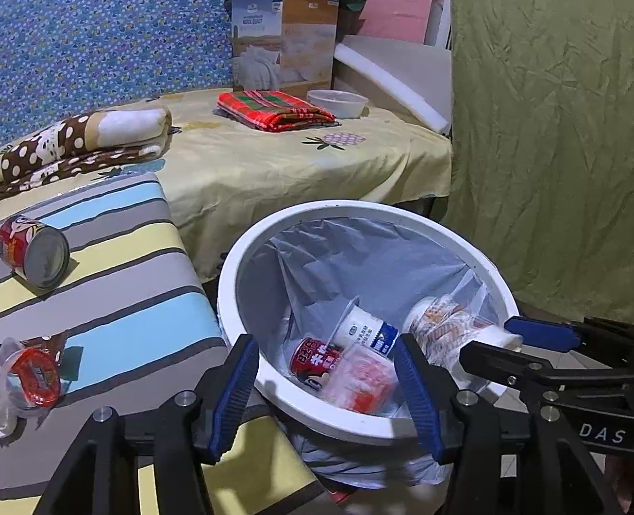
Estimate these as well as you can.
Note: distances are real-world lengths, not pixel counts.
est. distance pixel (426, 472) to pixel (272, 100): 102.1 cm.
pixel (426, 472) range from camera: 17.8 cm.
viewer distance to pixel (191, 352): 16.1 cm.
